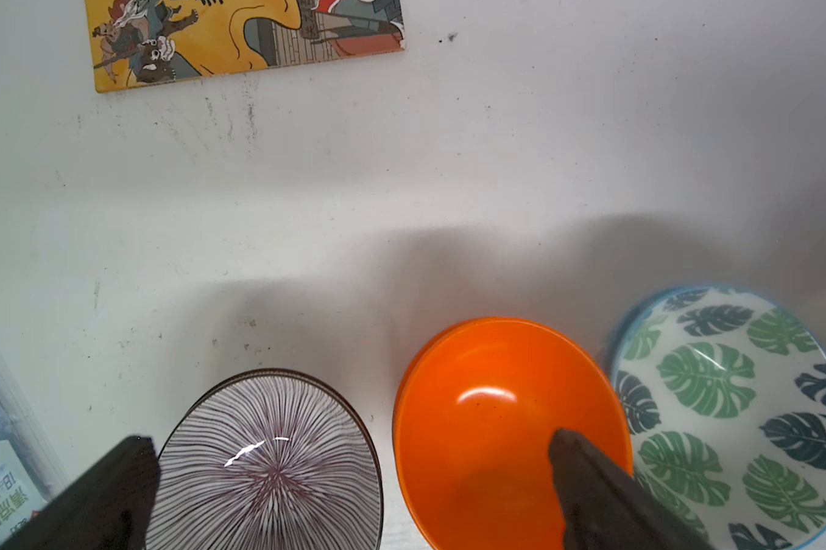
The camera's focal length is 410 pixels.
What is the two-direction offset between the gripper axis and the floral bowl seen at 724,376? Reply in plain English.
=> Aligning the claw with the floral bowl seen at 724,376 in the gripper's own frame takes 22.3 centimeters to the right and 10.1 centimeters down.
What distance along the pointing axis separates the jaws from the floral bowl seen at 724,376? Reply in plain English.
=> Along where the gripper points, the separation between its tips and the floral bowl seen at 724,376 is 11.8 centimeters.
